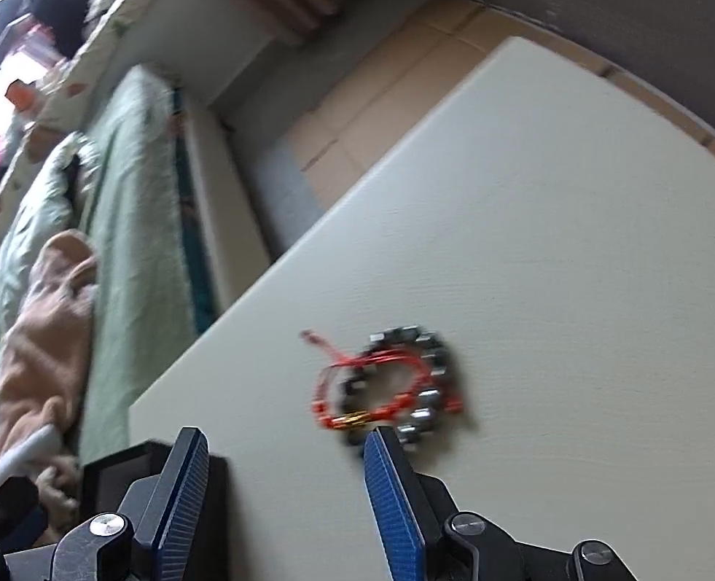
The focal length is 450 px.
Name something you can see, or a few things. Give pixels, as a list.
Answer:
- red cord bracelet (339, 390)
- grey beaded bracelet (428, 392)

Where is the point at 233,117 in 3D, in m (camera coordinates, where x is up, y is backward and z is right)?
(0.671, -1.589, -0.452)

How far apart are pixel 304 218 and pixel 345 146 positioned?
209 mm

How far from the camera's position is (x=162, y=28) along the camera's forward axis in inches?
50.22

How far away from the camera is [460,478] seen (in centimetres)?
17.3

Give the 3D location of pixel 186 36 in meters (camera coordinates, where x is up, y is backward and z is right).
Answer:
(0.923, -1.337, -0.566)

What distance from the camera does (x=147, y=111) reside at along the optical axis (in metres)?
0.96

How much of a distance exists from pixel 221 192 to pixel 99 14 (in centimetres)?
107.6

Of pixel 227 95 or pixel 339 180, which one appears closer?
pixel 339 180

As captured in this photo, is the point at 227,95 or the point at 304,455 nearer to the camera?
the point at 304,455

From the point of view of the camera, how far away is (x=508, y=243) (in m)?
0.20

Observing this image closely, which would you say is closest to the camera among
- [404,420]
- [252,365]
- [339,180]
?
[404,420]

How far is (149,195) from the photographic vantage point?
0.70 m

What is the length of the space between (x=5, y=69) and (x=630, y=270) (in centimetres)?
201.1

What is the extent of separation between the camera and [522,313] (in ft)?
0.61

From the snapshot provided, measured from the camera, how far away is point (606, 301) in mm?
162

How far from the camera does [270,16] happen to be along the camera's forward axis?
1268mm

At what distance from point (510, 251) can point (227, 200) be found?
2.782 feet
